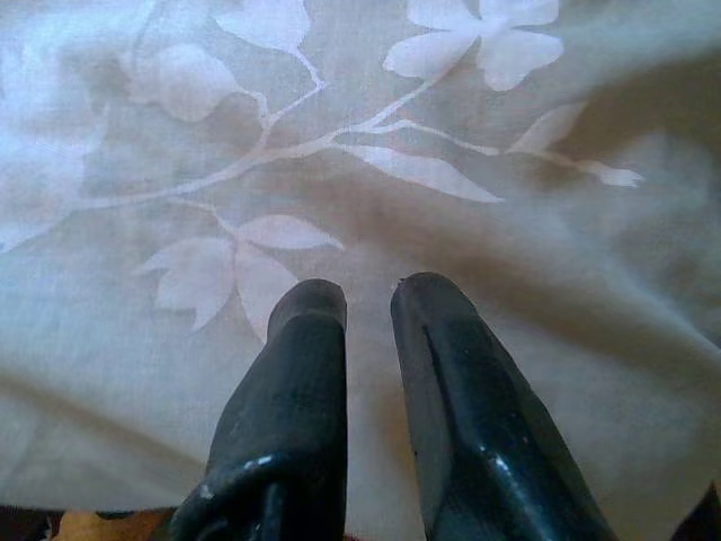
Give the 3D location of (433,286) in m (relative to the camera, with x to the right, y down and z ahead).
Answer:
(0.017, 0.005, 0.100)

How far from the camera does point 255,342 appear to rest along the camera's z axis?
129 millimetres

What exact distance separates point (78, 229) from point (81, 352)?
0.036 meters

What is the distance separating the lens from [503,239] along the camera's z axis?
12.0cm

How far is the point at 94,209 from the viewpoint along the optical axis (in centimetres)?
13.3

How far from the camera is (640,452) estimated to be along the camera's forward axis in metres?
0.125

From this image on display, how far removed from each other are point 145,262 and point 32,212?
35 millimetres

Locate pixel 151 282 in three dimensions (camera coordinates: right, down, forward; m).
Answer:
(-0.062, 0.005, 0.134)

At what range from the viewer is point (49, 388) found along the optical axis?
13.1 cm

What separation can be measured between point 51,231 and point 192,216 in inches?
1.65

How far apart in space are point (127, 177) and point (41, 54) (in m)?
0.040

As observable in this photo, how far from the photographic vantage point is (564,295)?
0.387 ft

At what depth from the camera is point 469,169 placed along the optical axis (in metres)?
0.125

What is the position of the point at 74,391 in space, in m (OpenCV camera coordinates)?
(-0.083, 0.037, 0.131)

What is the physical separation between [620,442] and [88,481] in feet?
0.532

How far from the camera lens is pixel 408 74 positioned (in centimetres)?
12.7

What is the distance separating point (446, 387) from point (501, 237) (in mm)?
67

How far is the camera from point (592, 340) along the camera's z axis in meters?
0.124
